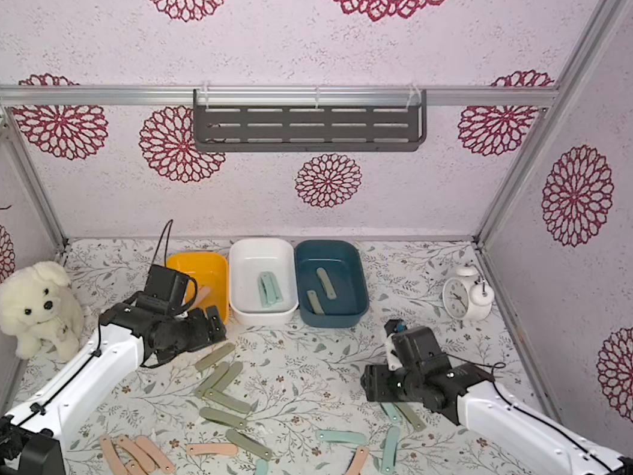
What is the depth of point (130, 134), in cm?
103.1
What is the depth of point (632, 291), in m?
0.80
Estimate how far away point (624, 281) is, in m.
0.82
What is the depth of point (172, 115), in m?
1.00
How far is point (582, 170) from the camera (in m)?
0.91
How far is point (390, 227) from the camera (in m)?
1.27
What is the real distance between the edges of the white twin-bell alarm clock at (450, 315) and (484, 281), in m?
0.12
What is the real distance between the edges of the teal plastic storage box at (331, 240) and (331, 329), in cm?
23.3
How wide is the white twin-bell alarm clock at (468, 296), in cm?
11.9
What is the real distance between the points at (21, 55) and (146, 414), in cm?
76.5
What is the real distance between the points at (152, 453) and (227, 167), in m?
0.67
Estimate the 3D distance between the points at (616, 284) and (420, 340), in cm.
46.0
